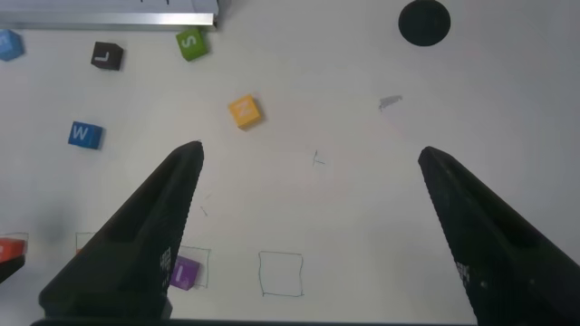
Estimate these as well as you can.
Poking the drawn square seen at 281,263 so it drifts away from the block seen at 107,52: right or left side, as the camera sees it?
left
Would the claim 'the drawn square sits to the left of the block seen at 107,52 from the camera's view' be accurate?
no
Which of the block seen at 107,52 or the drawn square survives longer if the picture is cropped upward from its bottom?
the block
